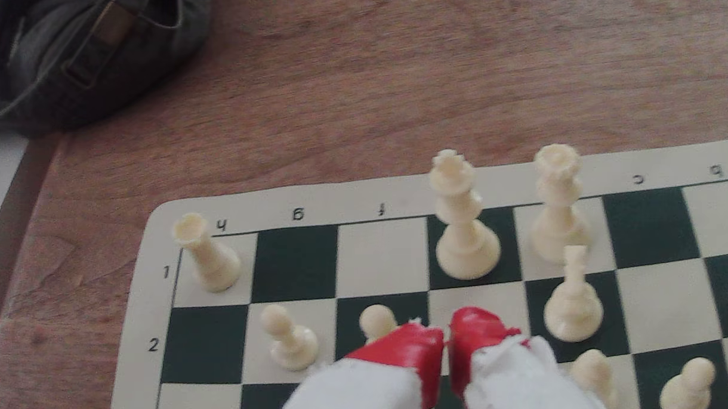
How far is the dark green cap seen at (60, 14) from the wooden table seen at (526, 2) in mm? 264 mm
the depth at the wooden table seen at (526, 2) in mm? 382 mm
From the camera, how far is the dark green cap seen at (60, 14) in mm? 379 mm
